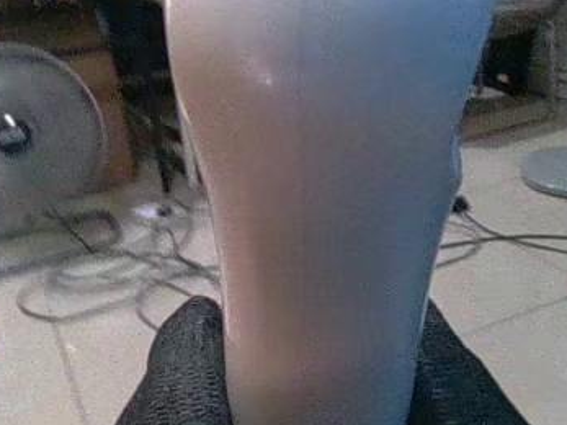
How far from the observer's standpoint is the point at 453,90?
0.07m

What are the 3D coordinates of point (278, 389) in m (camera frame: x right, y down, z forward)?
(-0.001, 0.017, 0.063)

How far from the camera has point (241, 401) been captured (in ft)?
0.22

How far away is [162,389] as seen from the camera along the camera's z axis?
0.227 ft

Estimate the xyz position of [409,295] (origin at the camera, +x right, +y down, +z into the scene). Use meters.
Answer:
(0.012, 0.008, 0.062)

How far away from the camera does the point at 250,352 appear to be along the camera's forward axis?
0.07m

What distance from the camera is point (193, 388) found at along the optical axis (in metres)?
0.07

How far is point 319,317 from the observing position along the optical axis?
0.198 feet

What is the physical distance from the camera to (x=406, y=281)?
6.1 cm

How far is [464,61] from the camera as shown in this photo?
0.07 meters

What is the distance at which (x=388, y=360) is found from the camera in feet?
0.20
